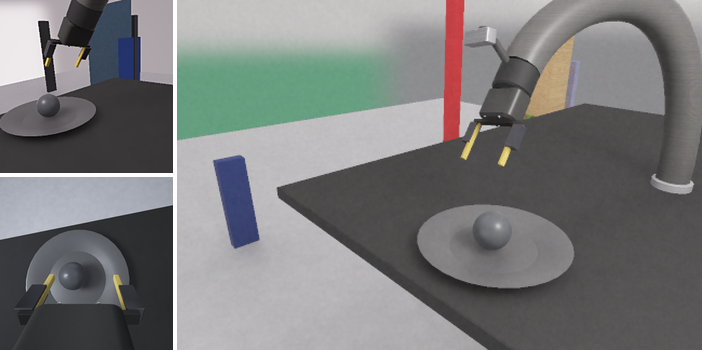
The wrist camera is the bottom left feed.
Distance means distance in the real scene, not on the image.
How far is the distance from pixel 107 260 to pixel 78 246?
8.7 centimetres

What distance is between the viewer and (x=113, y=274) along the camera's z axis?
1.029 ft

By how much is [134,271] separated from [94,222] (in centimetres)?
17.5

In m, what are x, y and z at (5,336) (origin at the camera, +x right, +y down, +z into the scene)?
(-0.211, 0.191, 0.348)

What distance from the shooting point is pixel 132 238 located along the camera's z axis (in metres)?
0.333

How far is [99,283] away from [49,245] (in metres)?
0.169

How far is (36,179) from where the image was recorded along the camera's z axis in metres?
1.549

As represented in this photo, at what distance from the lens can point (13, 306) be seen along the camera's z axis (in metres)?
0.361

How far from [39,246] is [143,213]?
1.017 ft

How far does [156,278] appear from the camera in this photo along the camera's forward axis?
0.987ft

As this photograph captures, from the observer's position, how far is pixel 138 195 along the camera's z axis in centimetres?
125.6

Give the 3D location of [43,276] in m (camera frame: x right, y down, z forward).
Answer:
(-0.114, 0.035, 0.352)

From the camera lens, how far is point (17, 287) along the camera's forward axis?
37.0 cm

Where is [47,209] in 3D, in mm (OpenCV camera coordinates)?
(-423, -593, 1433)

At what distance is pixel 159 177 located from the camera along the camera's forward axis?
1.250m

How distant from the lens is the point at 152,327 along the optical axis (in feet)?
0.925
